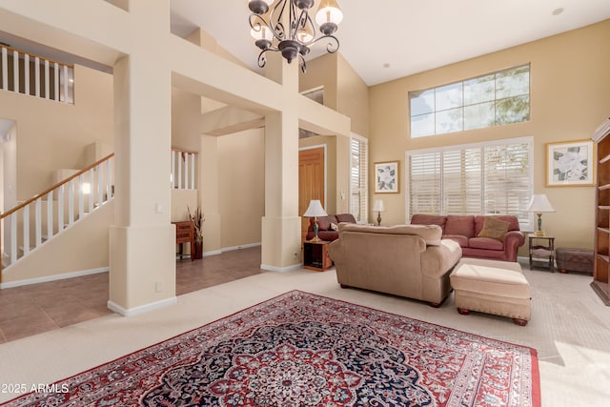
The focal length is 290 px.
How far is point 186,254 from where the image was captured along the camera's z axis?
6.36m

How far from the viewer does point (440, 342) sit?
246 centimetres

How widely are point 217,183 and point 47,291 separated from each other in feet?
12.7

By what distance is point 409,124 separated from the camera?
7.34 meters

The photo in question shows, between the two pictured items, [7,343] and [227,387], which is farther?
[7,343]

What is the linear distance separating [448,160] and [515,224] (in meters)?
1.92

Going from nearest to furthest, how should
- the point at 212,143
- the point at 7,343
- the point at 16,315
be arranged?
1. the point at 7,343
2. the point at 16,315
3. the point at 212,143

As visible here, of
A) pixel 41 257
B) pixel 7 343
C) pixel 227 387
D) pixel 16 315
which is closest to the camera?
pixel 227 387

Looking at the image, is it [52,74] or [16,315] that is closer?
[16,315]

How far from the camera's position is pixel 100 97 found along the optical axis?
6520mm

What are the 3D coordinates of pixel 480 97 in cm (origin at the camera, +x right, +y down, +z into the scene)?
(388, -234, 645)

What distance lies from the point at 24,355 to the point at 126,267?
39.0 inches

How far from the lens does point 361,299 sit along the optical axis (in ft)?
11.7

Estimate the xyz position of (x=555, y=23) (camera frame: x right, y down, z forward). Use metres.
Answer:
(4.56, -3.28, 5.32)

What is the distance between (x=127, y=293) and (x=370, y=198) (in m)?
6.05

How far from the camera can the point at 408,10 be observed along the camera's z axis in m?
5.29

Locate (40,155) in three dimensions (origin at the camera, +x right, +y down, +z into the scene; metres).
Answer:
(-5.29, -0.95, 5.84)

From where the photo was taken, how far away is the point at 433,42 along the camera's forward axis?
19.8 ft

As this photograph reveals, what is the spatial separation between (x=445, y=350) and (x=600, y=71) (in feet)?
20.2

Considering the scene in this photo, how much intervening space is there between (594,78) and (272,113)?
582 centimetres

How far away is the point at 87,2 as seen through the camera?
9.14 ft

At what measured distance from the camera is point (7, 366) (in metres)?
2.09
